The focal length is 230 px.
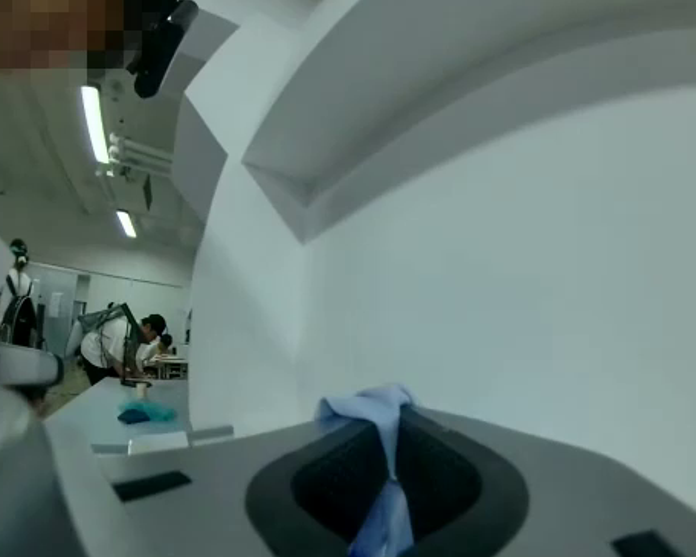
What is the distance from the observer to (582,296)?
0.114m

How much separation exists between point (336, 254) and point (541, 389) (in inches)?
13.10

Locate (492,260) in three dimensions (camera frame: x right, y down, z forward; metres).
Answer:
(0.127, -0.018, 0.179)

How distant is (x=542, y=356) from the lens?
0.130 metres

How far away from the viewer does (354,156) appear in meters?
0.399

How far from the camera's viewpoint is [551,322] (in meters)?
0.130

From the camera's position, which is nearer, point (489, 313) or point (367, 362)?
point (489, 313)

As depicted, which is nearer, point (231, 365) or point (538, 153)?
point (538, 153)

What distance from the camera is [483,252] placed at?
187 millimetres

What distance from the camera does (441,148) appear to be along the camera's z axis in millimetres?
245

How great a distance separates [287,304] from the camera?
46.6cm

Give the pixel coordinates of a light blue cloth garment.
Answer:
(379,519)

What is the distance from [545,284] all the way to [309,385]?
1.266 ft

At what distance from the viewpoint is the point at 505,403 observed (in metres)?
0.144

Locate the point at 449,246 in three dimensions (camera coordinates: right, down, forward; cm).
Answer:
(10.2, -3.4, 21.8)

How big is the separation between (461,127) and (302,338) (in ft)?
1.372

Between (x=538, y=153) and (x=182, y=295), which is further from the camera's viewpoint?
(x=182, y=295)

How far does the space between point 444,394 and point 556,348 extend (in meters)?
0.110
